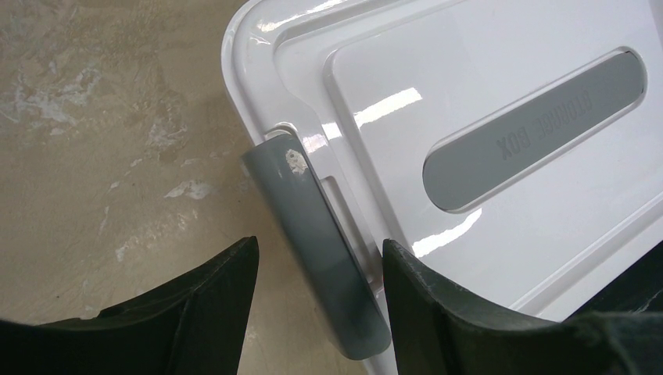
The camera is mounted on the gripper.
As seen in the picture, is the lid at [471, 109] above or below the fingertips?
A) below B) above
B

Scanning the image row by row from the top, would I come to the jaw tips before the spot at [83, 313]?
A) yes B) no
A

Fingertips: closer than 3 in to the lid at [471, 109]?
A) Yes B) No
B

